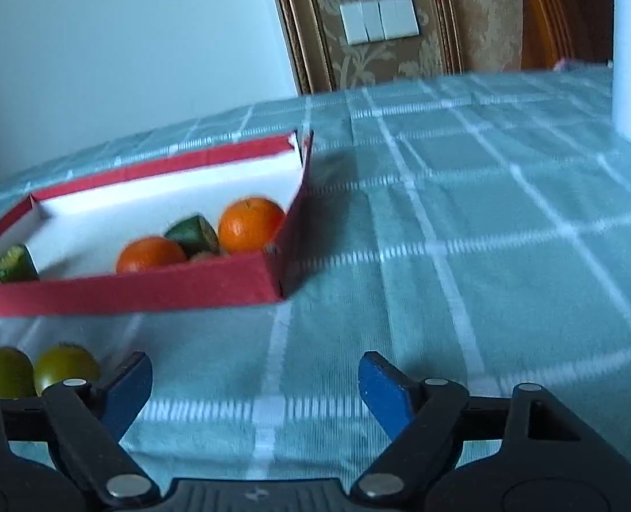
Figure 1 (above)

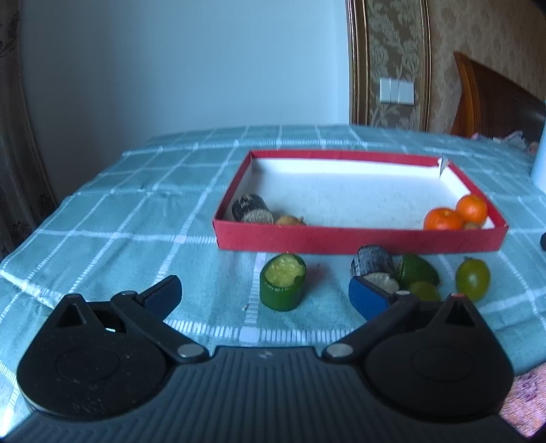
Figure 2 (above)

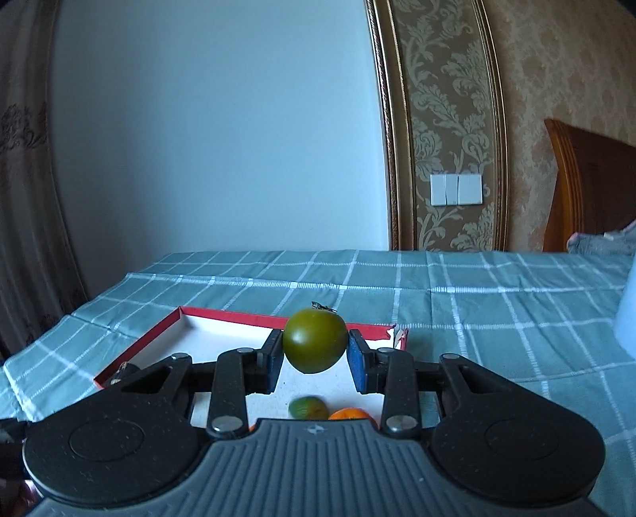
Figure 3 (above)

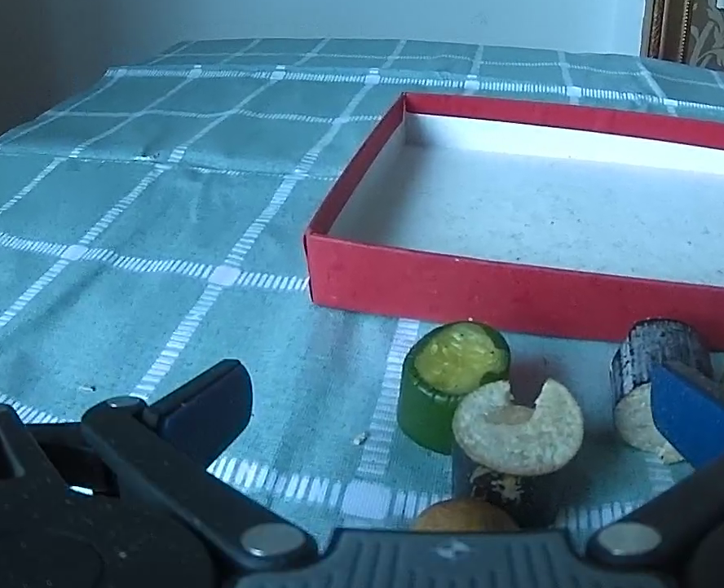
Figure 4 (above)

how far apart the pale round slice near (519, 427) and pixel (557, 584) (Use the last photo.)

It comes to 0.099 m.

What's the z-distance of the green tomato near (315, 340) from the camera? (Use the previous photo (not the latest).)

It's roughly 0.124 m from the lens.

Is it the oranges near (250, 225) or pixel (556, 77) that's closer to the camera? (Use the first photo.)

That's the oranges near (250, 225).

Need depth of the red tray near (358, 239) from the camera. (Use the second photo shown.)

Roughly 0.201 m.

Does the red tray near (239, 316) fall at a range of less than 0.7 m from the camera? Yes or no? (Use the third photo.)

Yes

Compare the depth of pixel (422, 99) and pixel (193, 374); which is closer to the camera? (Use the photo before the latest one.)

pixel (193, 374)

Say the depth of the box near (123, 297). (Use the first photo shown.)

Estimated at 0.230 m.

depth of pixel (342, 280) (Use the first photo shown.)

0.236 m or so.

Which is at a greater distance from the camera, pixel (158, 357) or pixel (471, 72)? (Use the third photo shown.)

That's pixel (471, 72).

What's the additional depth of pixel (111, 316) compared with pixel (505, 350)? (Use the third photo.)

0.175 m more distance.

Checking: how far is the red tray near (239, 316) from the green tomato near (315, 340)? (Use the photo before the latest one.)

That's roughly 0.279 m.

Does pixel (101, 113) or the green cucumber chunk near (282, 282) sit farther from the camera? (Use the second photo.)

Pixel (101, 113) lies farther out.

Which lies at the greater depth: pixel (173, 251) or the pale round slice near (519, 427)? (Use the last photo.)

Pixel (173, 251) is the more distant one.

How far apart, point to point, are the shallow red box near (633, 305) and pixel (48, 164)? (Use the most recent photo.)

0.378 m

